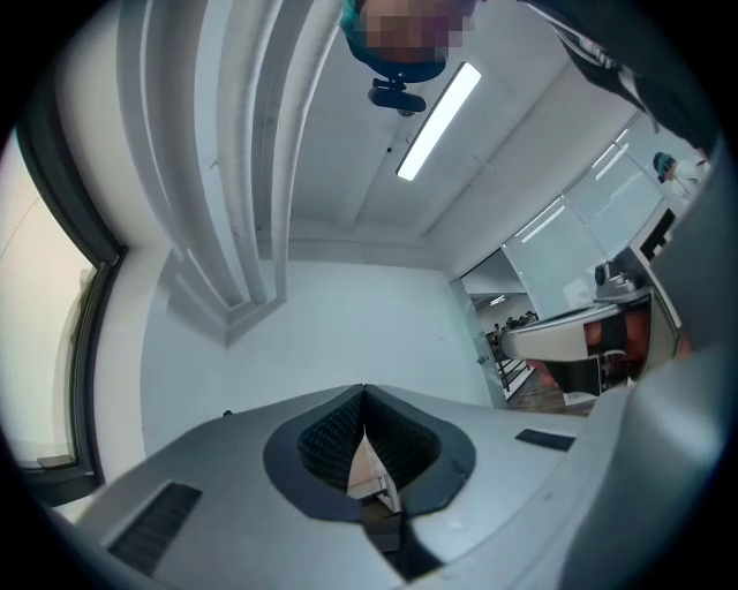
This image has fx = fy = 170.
Q: Which would the camera see as farther away: the spot at (447, 309) or the spot at (390, 331)?
A: It would be the spot at (447, 309).
Q: Which would the camera see as farther away: the spot at (378, 140) or the spot at (480, 371)?
A: It would be the spot at (480, 371).
Q: Which would the camera see as farther away: the spot at (321, 168) or the spot at (469, 343)?
A: It would be the spot at (469, 343).
Q: Compute the depth of the spot at (513, 220) in camera coordinates. Roughly is fine.
A: Approximately 2.1 metres.
